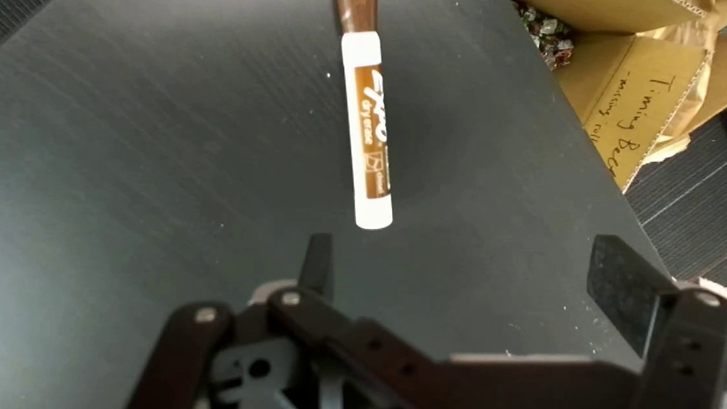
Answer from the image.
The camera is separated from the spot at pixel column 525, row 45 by 23.1 centimetres.
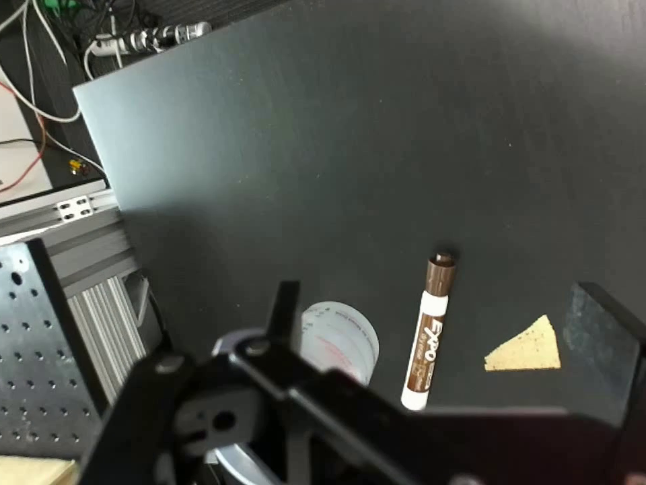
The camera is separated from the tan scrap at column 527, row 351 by 32.8 centimetres.
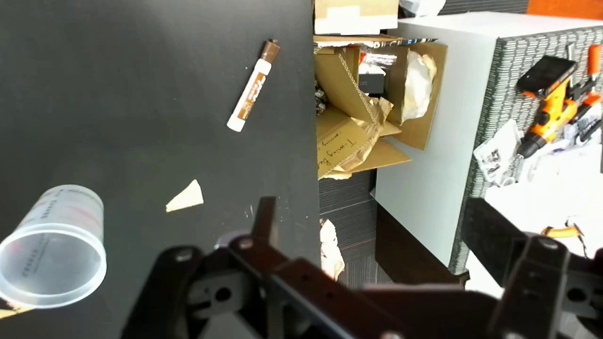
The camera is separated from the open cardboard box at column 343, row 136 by 88.0 centimetres.
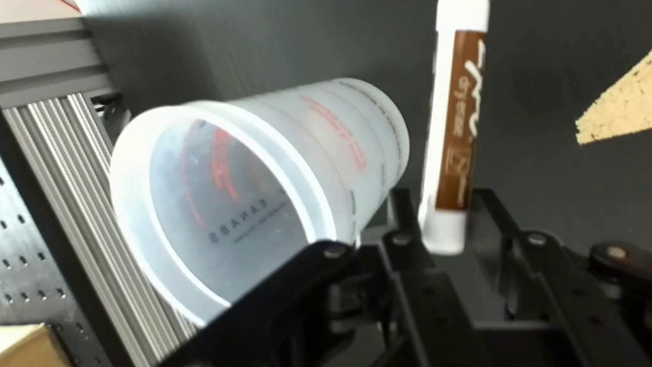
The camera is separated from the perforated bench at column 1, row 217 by 30.8 centimetres.
